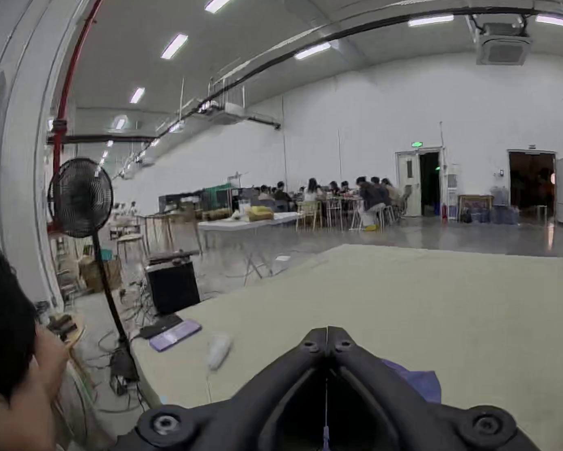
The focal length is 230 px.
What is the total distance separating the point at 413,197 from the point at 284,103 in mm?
6271

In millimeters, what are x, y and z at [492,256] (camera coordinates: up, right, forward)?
(-176, 1172, 917)

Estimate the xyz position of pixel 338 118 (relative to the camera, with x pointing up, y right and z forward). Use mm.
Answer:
(3757, 1857, 7350)

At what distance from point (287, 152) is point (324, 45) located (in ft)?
14.742

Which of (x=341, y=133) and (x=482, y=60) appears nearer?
(x=482, y=60)

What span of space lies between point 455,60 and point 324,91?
15.516ft

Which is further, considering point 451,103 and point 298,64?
point 298,64

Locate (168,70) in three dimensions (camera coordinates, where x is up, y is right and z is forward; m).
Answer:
(4.768, -3.792, 5.787)

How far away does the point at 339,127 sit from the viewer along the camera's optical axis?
7.385 m

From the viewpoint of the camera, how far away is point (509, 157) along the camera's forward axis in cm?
403.1

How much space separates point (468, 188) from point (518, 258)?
5904 mm

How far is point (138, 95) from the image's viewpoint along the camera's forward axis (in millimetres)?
6832

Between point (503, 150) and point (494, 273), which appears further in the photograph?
point (503, 150)

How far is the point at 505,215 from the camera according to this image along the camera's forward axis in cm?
384.4

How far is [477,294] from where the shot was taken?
602 mm

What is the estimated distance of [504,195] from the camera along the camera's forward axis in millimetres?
4082

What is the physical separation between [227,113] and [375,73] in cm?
493.7

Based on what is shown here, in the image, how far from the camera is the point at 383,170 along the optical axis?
21.887 feet

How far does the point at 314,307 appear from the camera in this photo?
75.6cm

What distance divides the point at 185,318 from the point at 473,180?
23.621 feet

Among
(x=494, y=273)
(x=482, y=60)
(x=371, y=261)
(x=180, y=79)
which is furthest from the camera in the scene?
(x=180, y=79)

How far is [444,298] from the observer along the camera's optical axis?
641 mm

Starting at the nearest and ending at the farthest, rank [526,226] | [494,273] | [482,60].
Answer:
[494,273] < [482,60] < [526,226]
